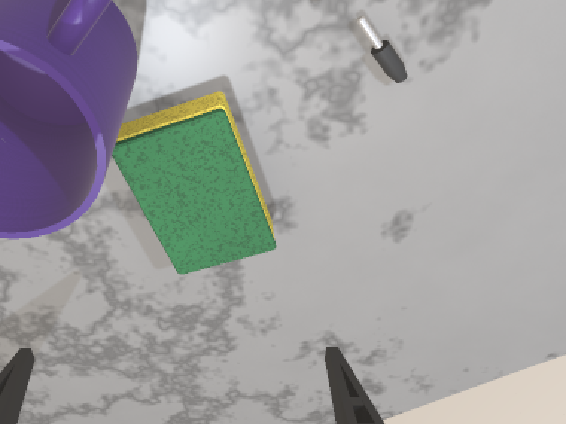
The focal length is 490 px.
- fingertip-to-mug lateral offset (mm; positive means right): -96
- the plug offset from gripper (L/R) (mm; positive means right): 89
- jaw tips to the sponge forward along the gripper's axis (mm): 129
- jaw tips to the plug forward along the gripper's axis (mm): 146
